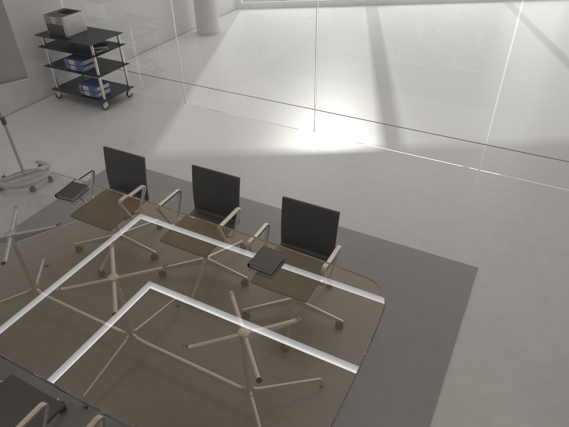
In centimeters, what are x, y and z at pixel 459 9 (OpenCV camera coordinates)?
(155, -181, 437)

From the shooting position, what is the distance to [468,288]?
3.76 m

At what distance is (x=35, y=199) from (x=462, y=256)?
10.9ft

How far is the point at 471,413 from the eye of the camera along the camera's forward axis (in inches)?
116

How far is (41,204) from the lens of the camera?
3.49 metres

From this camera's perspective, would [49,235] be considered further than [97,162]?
No

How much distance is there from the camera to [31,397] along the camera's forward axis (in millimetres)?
2603

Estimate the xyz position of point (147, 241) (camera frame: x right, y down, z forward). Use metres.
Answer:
(-0.88, 0.18, 3.15)

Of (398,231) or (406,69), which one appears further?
(406,69)

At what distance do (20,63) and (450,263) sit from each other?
13.7 feet

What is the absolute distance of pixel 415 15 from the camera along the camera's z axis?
15.0ft

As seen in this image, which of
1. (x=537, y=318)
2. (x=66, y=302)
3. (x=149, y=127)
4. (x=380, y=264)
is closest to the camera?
(x=66, y=302)

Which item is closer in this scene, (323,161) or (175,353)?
(175,353)

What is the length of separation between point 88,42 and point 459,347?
5.34 m

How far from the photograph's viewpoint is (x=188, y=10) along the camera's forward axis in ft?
18.7

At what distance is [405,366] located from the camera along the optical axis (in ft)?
10.5

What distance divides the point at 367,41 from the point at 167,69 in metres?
2.74

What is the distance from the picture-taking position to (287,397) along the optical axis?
7.38 ft

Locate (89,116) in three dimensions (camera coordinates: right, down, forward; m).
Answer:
(-2.49, -1.24, 6.29)

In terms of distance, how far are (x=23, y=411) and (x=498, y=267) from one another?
3.42 meters

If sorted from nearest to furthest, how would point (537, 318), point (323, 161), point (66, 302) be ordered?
1. point (66, 302)
2. point (537, 318)
3. point (323, 161)

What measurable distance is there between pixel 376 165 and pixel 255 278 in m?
2.76

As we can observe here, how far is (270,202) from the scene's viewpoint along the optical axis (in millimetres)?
4712
